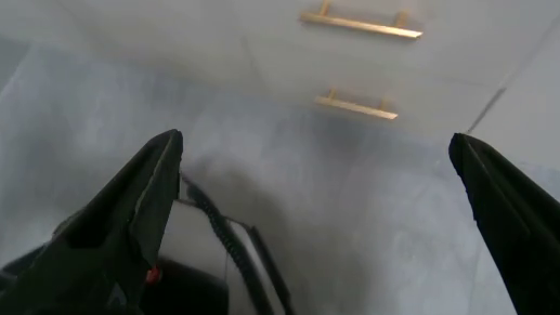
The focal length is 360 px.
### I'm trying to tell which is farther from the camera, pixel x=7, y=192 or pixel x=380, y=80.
Pixel x=7, y=192

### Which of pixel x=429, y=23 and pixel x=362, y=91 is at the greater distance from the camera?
Pixel x=362, y=91

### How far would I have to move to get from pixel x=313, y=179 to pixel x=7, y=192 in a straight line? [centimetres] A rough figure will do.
About 81 cm

